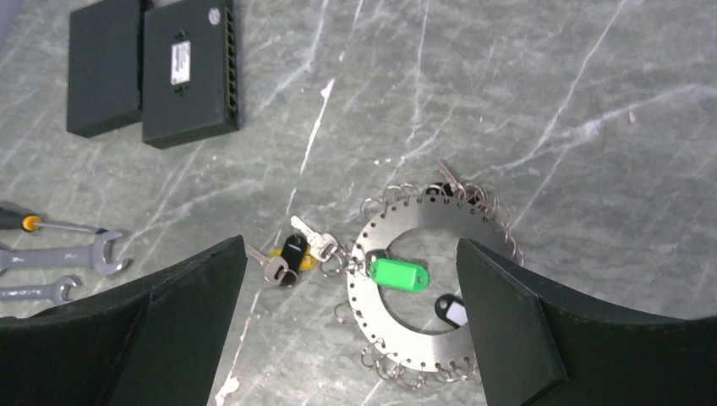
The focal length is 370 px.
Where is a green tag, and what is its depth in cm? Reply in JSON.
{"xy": [399, 275], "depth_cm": 30.2}
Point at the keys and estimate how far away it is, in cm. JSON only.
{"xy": [292, 254], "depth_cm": 33.0}
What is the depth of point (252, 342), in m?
0.33
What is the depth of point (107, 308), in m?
0.08
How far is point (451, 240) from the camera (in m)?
0.30
